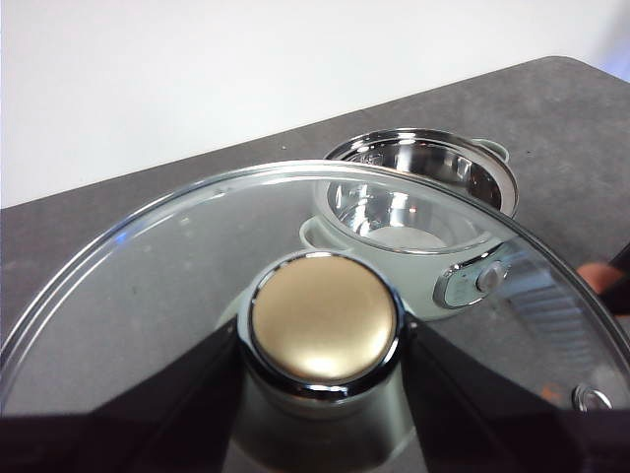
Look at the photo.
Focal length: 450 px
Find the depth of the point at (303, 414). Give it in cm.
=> 10.7 cm
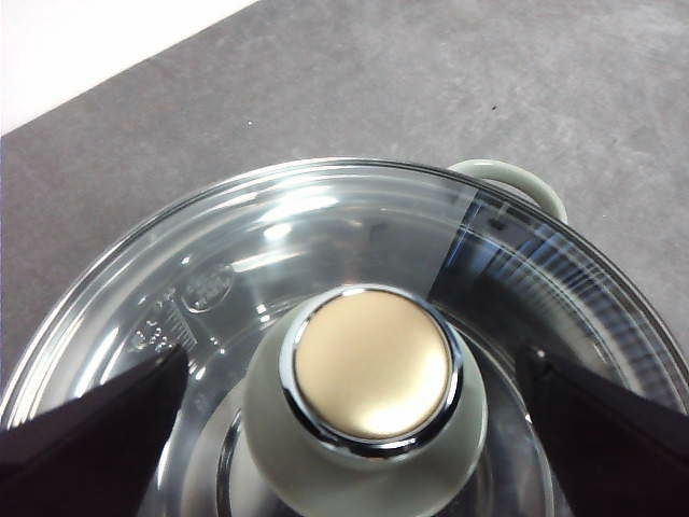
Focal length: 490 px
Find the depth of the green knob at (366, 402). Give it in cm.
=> 12.1 cm
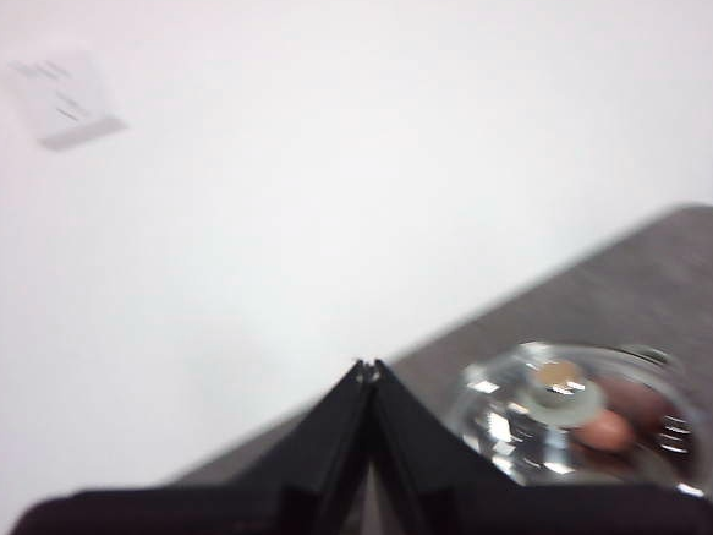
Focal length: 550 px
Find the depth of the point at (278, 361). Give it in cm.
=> 83.3 cm
